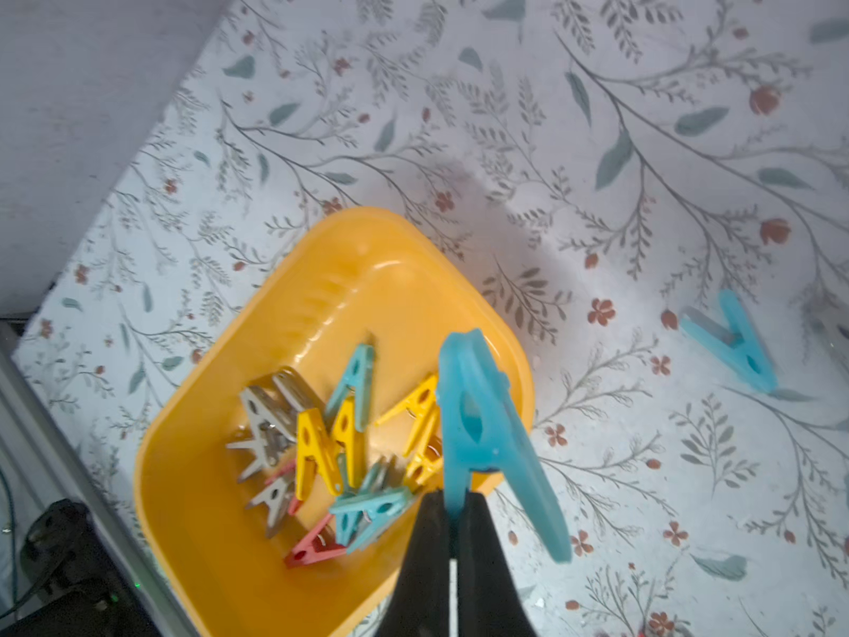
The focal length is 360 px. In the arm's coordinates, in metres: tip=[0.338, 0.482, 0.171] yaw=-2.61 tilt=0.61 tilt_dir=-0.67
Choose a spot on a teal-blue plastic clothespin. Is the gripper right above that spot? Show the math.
Teal-blue plastic clothespin: pixel (477, 419)
Spot straight below the gripper: (507, 419)
Error right in the image ≈ 0.007 m, ignoring height (the point only appears left of the landing spot because of the viewpoint)
Error up in the image ≈ 0.026 m
Image right, in the arm's axes = (cos(yaw), sin(yaw)) = (cos(-2.61), sin(-2.61)) = (-0.862, -0.507)
Image up, in the arm's axes = (-sin(yaw), cos(yaw)) = (0.507, -0.862)
Move = error right * image right + error up * image up = 0.007 * (-0.862, -0.507) + 0.026 * (0.507, -0.862) = (0.007, -0.026) m
New position = tip + move = (0.338, 0.482) + (0.007, -0.026) = (0.345, 0.456) m
Length of the move = sqrt(0.007^2 + (-0.026)^2) = 0.027 m
Lined up (within 0.02 m)? 0.027 >= 0.02, so no
